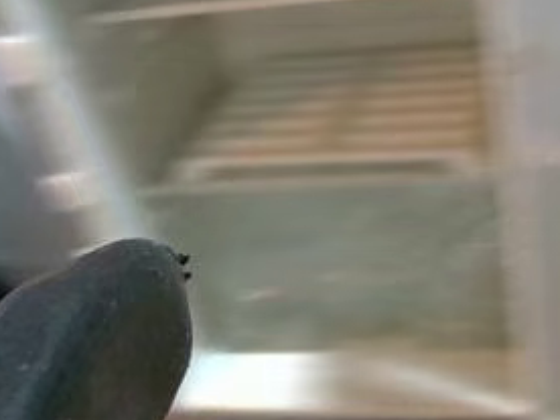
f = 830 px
Okay, point (155, 343) versus point (122, 165): which one's closer to the camera?
Point (155, 343).
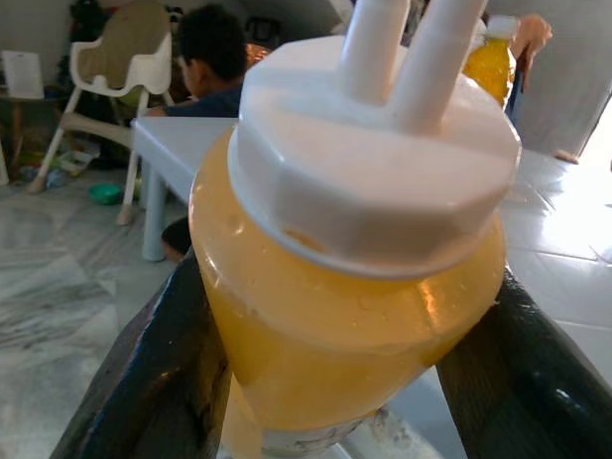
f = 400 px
Okay, the yellow juice bottle at (342, 288) versus point (256, 419): which one's closer to the camera?
The yellow juice bottle at (342, 288).
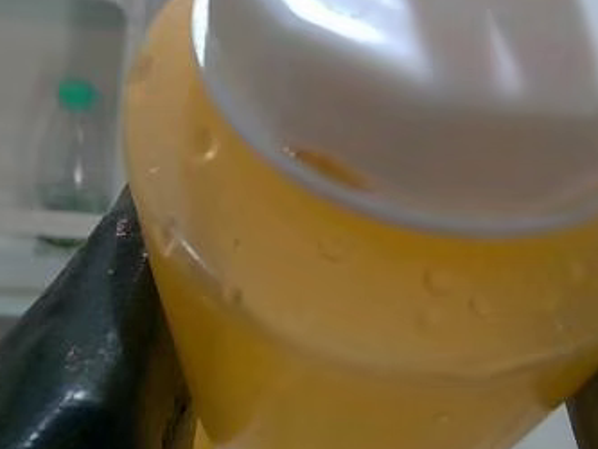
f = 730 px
Okay, point (586, 351) versus point (85, 76): which one's closer to the camera?
Point (586, 351).
